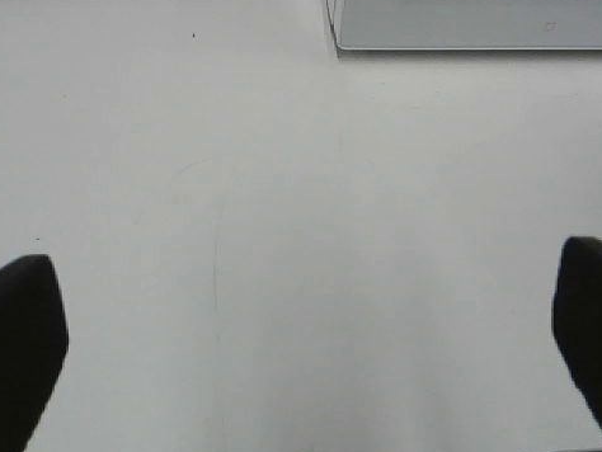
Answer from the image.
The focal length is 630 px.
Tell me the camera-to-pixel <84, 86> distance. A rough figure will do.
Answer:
Around 19 in.
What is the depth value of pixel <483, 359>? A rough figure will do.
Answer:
Around 14 in.
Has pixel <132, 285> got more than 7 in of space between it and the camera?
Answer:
Yes.
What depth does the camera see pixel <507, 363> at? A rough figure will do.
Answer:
Around 14 in.
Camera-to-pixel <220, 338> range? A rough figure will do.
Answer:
Around 14 in.
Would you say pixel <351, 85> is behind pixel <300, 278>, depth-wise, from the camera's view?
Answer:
Yes.
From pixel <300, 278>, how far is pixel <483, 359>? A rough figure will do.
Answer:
Around 4 in.
